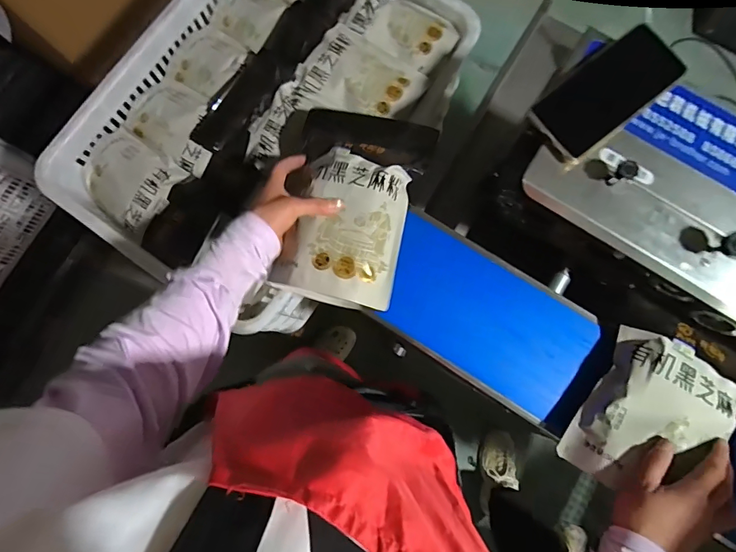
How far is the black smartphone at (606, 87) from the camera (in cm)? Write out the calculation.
Edges: (549, 139), (663, 41)
Real span across the view ≈ 15.3 cm
Span in the image = √((663 - 549)² + (139 - 41)²) = 150 px
Focal length ≈ 430 px
Depth = focal length × real span / span in the image = 430 × 15.3 / 150 = 43.9 cm
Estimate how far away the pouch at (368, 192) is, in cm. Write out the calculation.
Edges: (365, 114), (318, 301)
Real span across the view ≈ 23.1 cm
Span in the image = √((365 - 318)² + (301 - 114)²) = 193 px
Depth = focal length × real span / span in the image = 430 × 23.1 / 193 = 51.5 cm
